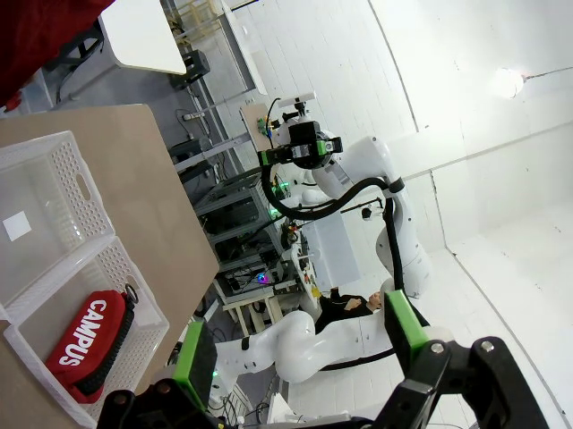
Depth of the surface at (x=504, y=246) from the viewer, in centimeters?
About 354.3 cm.
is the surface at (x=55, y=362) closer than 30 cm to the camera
no
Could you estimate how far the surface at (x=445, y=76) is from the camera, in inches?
Around 133.3 in.
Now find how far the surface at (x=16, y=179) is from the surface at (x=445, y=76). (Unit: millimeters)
About 4170 mm.
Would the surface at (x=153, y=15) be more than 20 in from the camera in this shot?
yes
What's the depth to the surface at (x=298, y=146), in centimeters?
The camera is 56.6 cm from the surface at (x=298, y=146).
